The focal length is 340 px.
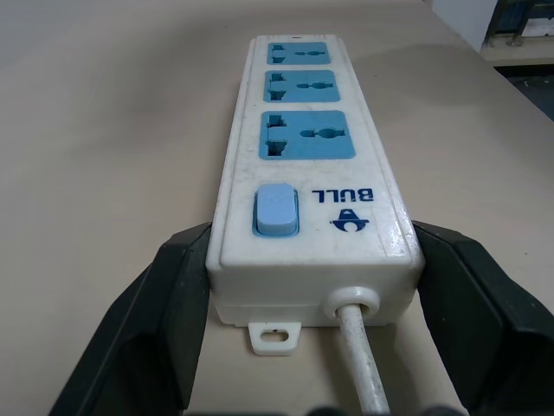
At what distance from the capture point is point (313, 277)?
0.087 meters

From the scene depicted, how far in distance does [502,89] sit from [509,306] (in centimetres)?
20.9

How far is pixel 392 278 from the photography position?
8.7 centimetres

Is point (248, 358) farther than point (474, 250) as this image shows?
Yes

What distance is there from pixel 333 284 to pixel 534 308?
43 mm

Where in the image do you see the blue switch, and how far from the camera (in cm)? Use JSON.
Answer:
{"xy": [277, 209], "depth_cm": 9.1}

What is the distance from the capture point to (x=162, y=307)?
0.206ft

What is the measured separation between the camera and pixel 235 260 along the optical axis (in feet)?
0.275

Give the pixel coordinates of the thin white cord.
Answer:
[361, 359]

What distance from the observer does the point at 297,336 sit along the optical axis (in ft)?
0.326

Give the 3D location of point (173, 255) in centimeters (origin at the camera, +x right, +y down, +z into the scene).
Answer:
(-2.3, 1.0, 7.5)

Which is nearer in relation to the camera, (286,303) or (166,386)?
(166,386)

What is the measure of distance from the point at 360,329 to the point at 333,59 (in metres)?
0.139

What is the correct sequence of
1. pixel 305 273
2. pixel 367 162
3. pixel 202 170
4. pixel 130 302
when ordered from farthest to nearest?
pixel 202 170 > pixel 367 162 > pixel 305 273 > pixel 130 302

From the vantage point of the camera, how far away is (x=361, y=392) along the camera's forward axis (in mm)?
79

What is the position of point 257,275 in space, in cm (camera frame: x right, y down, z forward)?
(-0.5, 1.7, 8.6)

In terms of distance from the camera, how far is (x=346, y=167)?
0.357 ft

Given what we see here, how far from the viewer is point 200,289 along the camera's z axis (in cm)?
8.3
